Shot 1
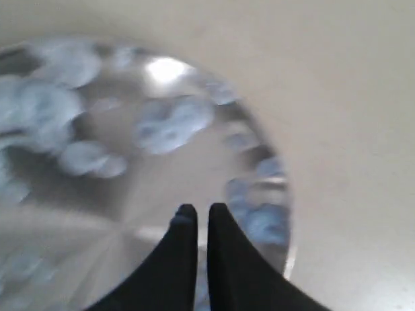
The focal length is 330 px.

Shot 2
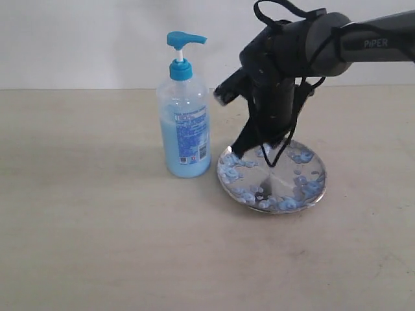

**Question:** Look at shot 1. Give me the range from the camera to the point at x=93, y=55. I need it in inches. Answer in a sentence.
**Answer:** The photo places the point at x=93, y=55 at a depth of 5.8 inches.

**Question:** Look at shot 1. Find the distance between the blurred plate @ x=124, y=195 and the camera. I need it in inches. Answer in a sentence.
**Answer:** Relative to the camera, the blurred plate @ x=124, y=195 sits at a depth of 6.7 inches.

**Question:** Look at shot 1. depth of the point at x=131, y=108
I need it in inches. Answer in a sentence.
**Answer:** The distance between the lens and the point at x=131, y=108 is 6.4 inches.

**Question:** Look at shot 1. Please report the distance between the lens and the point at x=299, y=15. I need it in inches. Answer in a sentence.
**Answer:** From the lens, the point at x=299, y=15 is about 7.9 inches away.

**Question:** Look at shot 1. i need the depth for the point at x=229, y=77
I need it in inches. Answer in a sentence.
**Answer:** The z-distance from the camera to the point at x=229, y=77 is 7.2 inches.

